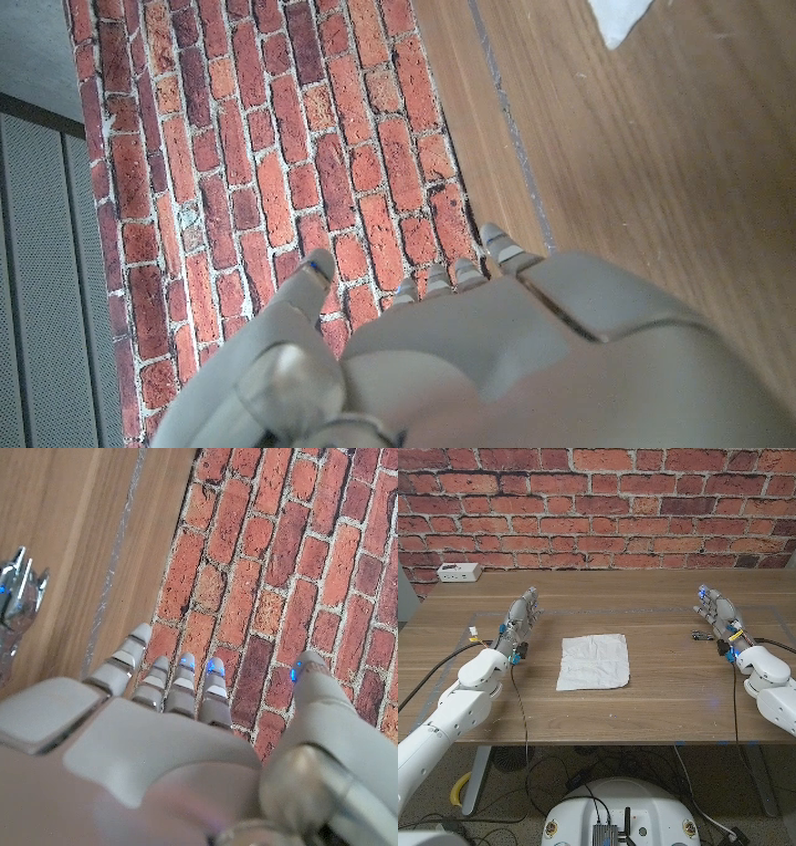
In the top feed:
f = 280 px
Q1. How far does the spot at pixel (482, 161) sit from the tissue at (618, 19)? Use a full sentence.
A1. The direct distance between the tissue at (618, 19) and the spot at pixel (482, 161) works out to 25.1 centimetres.

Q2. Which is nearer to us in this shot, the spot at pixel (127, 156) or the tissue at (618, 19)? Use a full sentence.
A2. The nearer to the camera, of the spot at pixel (127, 156) and the tissue at (618, 19), is the tissue at (618, 19).

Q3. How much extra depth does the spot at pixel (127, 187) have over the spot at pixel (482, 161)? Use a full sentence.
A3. The depth gap between the spot at pixel (482, 161) and the farther spot at pixel (127, 187) is 25.8 centimetres.

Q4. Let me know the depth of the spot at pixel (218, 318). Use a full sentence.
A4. The range from the camera to the spot at pixel (218, 318) is 58.2 centimetres.

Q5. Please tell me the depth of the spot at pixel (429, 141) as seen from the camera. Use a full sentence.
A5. The distance from the camera to the spot at pixel (429, 141) comes out to 54.4 centimetres.

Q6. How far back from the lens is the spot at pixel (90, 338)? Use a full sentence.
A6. In camera coordinates, the spot at pixel (90, 338) has a depth of 106.3 centimetres.

